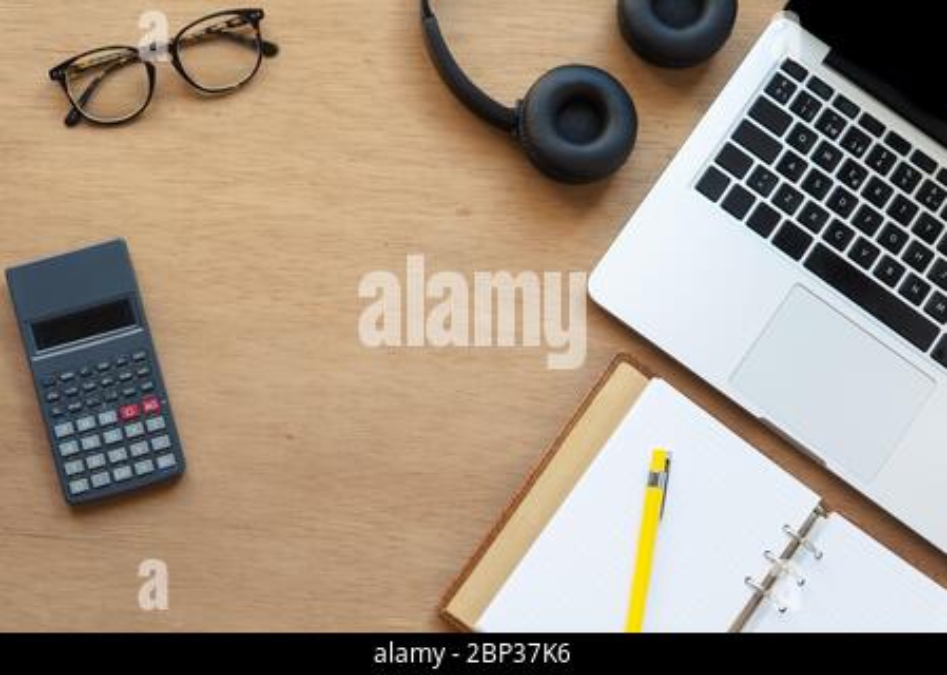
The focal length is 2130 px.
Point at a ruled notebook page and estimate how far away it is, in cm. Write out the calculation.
Position in the image: (688, 541)
Opposite edges: (477, 629), (772, 465)
Size in the image = sqrt((772 - 477)**2 + (629 - 465)**2) = 338 px
Physical size ~ 20.1 cm
Distance from the camera = focal length * physical size / size in the image = 2130 * 20.1 / 338 = 126.7 cm
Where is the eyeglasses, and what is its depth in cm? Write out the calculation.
Position in the image: (190, 55)
Opposite edges: (66, 95), (273, 43)
Size in the image = sqrt((273 - 66)**2 + (95 - 43)**2) = 213 px
Physical size ~ 13.2 cm
Distance from the camera = focal length * physical size / size in the image = 2130 * 13.2 / 213 = 132.0 cm
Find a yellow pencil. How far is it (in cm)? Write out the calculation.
Position in the image: (648, 538)
Opposite edges: (633, 631), (663, 450)
Size in the image = sqrt((663 - 633)**2 + (631 - 450)**2) = 183 px
Physical size ~ 10.9 cm
Distance from the camera = focal length * physical size / size in the image = 2130 * 10.9 / 183 = 126.9 cm
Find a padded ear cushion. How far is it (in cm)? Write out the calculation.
Position in the image: (576, 125)
Opposite edges: (522, 102), (633, 146)
Size in the image = sqrt((633 - 522)**2 + (146 - 102)**2) = 119 px
Physical size ~ 7.3 cm
Distance from the camera = focal length * physical size / size in the image = 2130 * 7.3 / 119 = 130.7 cm
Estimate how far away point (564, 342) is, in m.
1.303
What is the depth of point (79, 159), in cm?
130.9
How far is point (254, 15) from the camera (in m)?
1.321
